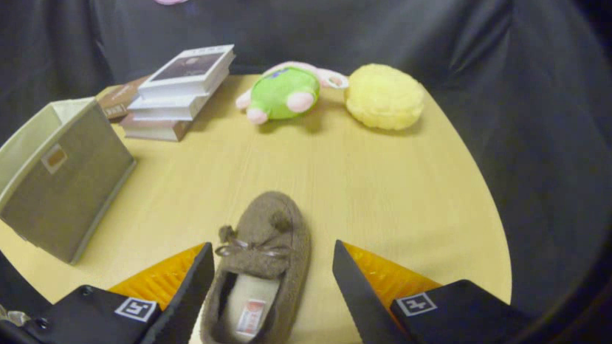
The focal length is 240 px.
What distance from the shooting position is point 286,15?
0.633m

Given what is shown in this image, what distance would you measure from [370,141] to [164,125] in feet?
1.339

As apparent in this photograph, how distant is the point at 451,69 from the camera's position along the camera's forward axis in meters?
0.678

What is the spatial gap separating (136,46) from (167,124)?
2.481 ft

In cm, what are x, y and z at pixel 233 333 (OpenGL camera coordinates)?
(-6.8, -20.1, -19.5)

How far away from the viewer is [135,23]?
0.641m

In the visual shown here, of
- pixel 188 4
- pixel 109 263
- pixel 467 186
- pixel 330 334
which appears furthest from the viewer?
pixel 188 4

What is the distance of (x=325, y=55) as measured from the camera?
0.740 m

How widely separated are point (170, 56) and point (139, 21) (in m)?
0.256

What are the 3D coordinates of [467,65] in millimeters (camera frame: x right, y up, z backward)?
(601, 414, -644)

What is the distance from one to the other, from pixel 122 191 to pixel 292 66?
0.426m

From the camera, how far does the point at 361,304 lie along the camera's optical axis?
9.8 centimetres

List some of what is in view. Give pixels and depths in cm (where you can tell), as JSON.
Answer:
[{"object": "yellow plush ball", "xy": [384, 96], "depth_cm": 41.1}, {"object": "black cloth wall", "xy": [314, 21], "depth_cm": 63.9}, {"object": "wooden table", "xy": [404, 190], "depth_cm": 35.4}, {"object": "fabric storage box", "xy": [56, 183]}]

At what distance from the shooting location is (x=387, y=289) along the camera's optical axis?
0.097m

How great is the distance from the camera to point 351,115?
1.616 ft

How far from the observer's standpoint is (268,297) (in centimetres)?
22.3

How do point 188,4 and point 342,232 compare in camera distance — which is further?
point 188,4

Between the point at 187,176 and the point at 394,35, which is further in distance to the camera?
the point at 394,35
